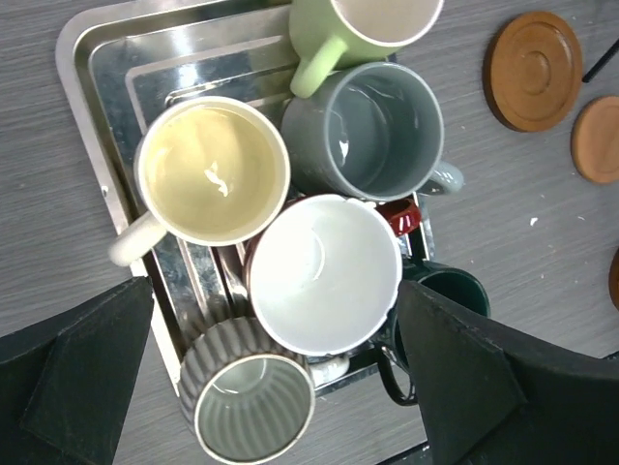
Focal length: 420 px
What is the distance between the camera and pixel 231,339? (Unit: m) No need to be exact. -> 0.29 meters.
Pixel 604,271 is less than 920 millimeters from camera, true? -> Yes.
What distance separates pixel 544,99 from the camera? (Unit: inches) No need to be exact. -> 17 inches.
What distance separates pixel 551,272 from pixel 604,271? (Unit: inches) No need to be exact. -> 3 inches.
